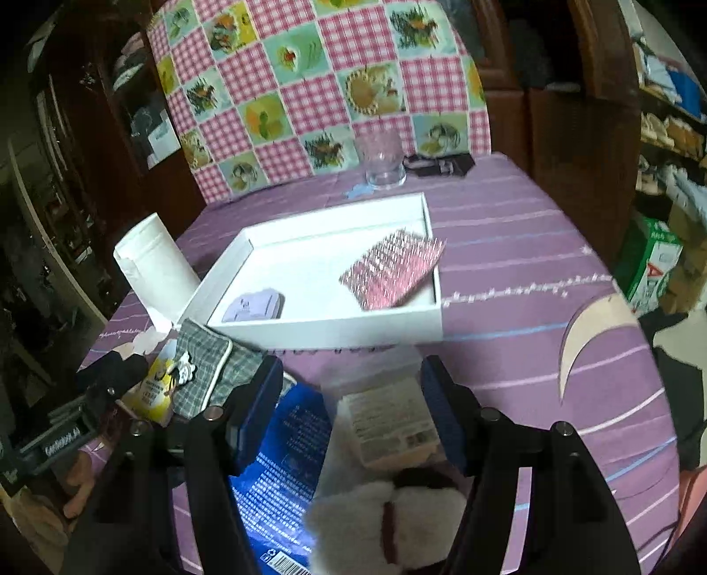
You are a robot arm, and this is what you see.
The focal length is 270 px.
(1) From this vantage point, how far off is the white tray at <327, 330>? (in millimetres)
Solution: 205 mm.
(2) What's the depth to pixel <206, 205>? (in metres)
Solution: 0.727 m.
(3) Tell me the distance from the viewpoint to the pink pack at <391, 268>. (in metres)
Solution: 0.217 m.
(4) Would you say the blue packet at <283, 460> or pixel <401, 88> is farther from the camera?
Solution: Pixel <401, 88>.
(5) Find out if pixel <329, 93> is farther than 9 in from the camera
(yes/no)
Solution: Yes.
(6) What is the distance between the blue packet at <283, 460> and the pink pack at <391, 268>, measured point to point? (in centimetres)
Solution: 16.3 cm.
